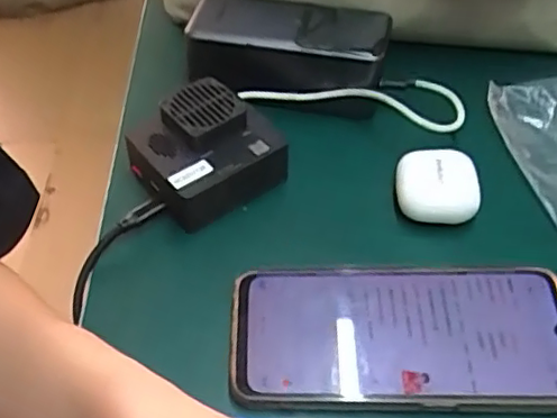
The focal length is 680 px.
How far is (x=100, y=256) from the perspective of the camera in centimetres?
38.9

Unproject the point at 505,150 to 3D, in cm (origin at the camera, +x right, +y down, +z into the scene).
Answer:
(14.0, -3.6, 44.3)

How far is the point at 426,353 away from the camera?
0.336 meters

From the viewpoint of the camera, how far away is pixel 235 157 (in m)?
0.397

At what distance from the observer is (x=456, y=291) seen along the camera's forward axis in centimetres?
35.9

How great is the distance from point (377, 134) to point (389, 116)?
0.013 meters

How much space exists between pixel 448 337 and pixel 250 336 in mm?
98

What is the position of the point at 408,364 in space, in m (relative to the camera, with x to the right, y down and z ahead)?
(0.062, 0.075, 0.334)

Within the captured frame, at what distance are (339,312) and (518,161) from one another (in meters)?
0.168

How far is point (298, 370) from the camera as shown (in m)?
0.338

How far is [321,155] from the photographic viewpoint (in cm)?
45.4

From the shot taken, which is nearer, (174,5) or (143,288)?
(143,288)

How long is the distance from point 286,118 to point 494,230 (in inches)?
6.06

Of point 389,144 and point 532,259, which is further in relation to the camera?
point 389,144

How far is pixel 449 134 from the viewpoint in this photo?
43.2 centimetres

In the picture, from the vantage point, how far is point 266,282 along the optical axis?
367 millimetres

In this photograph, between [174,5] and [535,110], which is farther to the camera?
[174,5]

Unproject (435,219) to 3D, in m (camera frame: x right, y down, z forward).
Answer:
(0.090, 0.007, 0.406)

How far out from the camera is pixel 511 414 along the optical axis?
32.7 centimetres

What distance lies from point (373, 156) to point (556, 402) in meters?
0.180

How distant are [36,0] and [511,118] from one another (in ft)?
5.883

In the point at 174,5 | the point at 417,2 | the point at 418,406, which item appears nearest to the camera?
the point at 418,406

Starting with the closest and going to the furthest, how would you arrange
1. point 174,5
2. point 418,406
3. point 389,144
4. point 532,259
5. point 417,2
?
1. point 418,406
2. point 532,259
3. point 389,144
4. point 417,2
5. point 174,5
